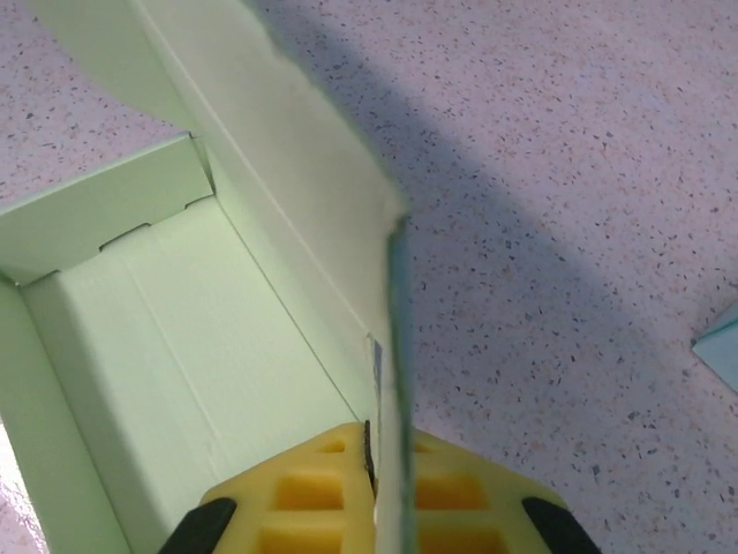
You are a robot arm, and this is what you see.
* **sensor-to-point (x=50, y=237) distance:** 20 cm
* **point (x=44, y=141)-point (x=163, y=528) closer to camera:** point (x=163, y=528)
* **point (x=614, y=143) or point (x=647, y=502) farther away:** point (x=614, y=143)
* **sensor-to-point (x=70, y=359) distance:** 20 cm
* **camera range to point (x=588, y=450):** 20 cm
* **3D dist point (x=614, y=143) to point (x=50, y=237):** 30 cm
